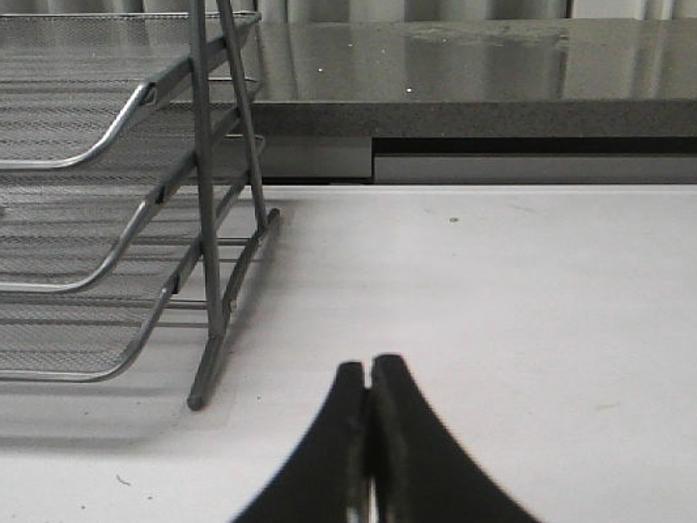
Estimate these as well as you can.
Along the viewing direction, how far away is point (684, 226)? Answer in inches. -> Around 23in
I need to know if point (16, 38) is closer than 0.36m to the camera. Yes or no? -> No
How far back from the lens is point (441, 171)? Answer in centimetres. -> Around 68cm
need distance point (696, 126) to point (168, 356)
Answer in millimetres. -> Around 538mm
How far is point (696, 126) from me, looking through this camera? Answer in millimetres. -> Around 627mm
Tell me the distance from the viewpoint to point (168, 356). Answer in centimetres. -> Around 44cm
